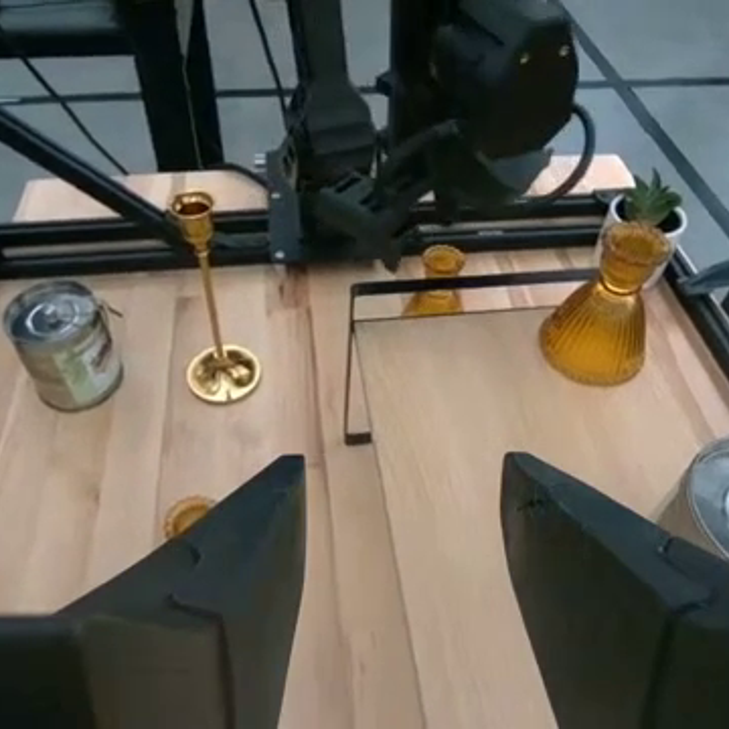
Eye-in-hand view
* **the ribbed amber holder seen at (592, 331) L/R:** right
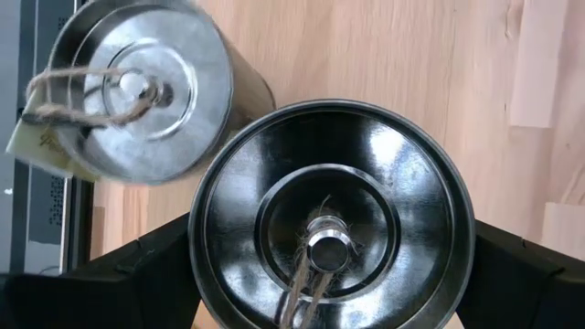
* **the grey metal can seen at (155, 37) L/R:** left
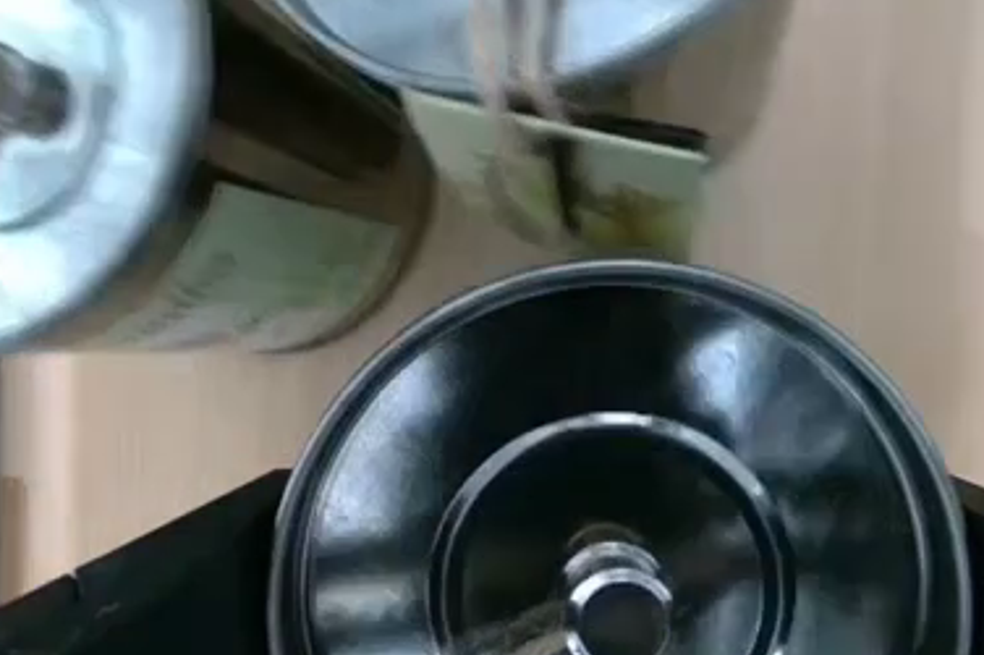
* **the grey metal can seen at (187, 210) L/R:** left
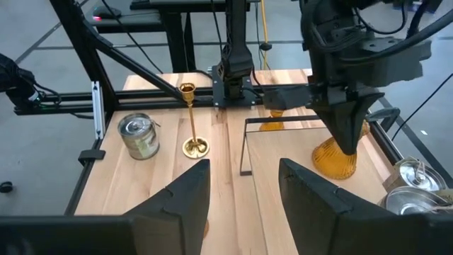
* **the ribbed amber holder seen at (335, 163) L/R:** right
